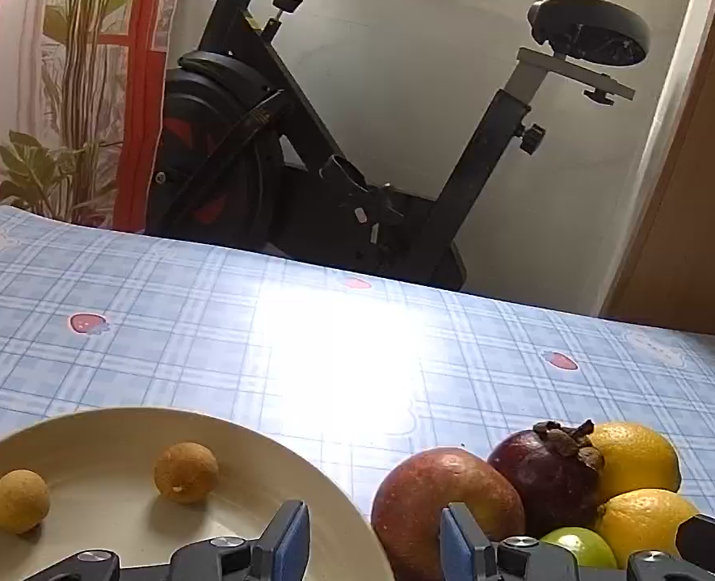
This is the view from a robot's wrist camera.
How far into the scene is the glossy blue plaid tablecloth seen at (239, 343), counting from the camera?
389 millimetres
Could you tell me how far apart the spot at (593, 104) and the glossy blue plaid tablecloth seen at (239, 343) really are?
1055 millimetres
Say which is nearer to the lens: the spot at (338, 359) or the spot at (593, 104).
the spot at (338, 359)
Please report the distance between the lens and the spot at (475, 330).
475 millimetres
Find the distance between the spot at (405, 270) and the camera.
1133 millimetres
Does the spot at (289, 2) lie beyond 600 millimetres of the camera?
yes
